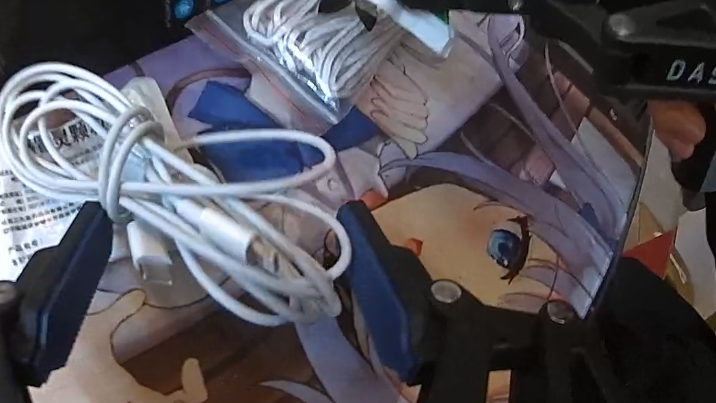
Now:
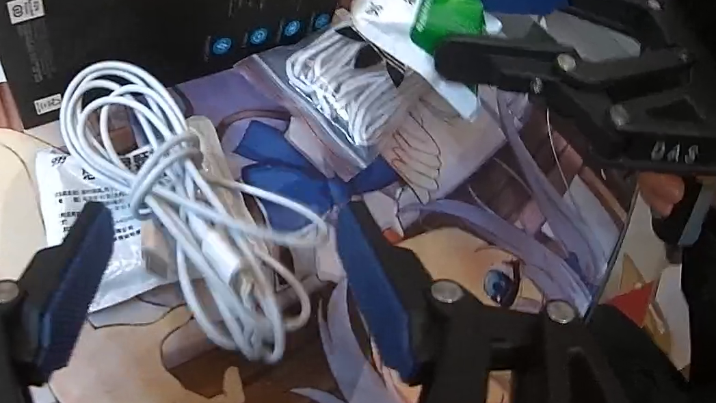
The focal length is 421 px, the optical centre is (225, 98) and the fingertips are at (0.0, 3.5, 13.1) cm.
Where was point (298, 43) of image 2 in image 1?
out of view
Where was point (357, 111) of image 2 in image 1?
[324, 60]
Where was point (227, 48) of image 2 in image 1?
[189, 10]
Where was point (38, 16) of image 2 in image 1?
out of view
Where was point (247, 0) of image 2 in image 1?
out of view
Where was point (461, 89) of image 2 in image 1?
[428, 18]
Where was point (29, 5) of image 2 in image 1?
out of view
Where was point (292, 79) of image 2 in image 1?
[250, 33]
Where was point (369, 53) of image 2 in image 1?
out of view
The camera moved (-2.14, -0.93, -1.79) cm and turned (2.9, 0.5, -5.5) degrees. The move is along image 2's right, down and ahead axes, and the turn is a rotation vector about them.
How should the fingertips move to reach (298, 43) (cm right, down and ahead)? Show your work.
In image 1: out of view, so can't triangulate
Depth ~ 22.6 cm
Right of the camera = (x - centre x) * depth / focal length = (298 - 225) * 22.6 / 421 = 3.9 cm
Down from the camera = (y - centre y) * depth / focal length = (43 - 98) * 22.6 / 421 = -3.0 cm
Offset = (right, down, depth) - fingertips = (3.9, -3.0, 22.6) - (0.0, 3.5, 13.1) = (3.9, -6.5, 9.5) cm
If I closed now, would that point be between the fingertips? no
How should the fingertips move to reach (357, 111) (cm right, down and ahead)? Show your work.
In image 1: (324, 60)
Lens distortion: too large to triangulate
Depth ~ 19.2 cm
Right of the camera ~ 6.2 cm
Down from the camera ~ 0.6 cm
Offset = (right, down, depth) - fingertips = (6.2, 0.6, 19.2) - (0.0, 3.5, 13.1) = (6.2, -2.9, 6.1) cm
If I closed now, would that point be between the fingertips? no
